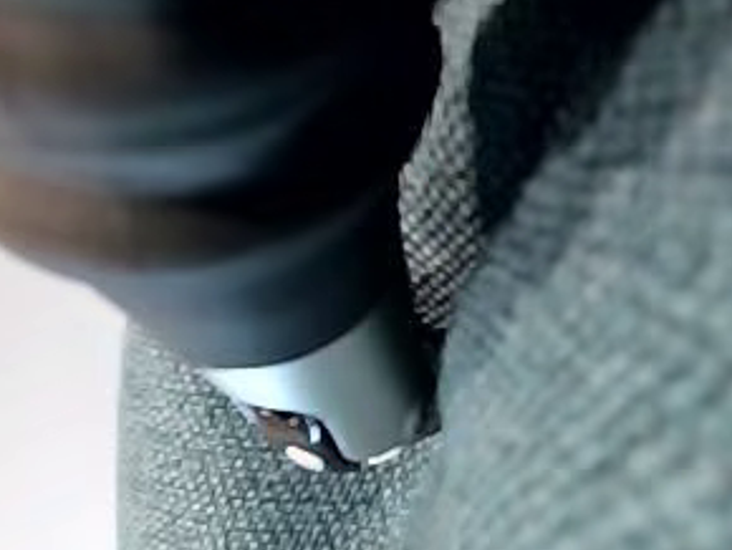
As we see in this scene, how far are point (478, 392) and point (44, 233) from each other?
50 millimetres

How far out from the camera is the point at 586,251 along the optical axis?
0.080m

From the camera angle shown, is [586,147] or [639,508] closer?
[639,508]

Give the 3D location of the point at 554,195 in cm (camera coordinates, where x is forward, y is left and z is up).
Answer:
(8.9, -2.1, 0.9)

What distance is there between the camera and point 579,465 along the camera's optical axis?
0.237 feet

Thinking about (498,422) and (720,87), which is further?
(498,422)

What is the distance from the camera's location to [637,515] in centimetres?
6.3

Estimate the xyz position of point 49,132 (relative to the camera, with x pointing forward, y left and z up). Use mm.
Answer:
(70, 26, 12)

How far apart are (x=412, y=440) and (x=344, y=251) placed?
3.5 centimetres

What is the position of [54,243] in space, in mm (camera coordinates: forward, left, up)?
(82, 30, 3)

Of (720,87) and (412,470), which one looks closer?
(720,87)

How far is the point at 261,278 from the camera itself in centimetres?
8.5

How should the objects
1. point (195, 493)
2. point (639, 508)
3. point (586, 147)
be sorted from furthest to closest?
point (195, 493)
point (586, 147)
point (639, 508)

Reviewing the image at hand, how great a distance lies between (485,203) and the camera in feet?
0.335

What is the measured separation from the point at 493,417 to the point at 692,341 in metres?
0.033

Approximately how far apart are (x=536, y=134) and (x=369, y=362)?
0.114ft

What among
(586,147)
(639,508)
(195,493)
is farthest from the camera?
(195,493)

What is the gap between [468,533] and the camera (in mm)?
89

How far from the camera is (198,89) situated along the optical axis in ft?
0.216

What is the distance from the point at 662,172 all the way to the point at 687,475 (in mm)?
28

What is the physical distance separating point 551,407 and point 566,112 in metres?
0.033

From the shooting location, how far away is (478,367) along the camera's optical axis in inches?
3.80

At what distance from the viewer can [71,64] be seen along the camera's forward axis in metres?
0.066
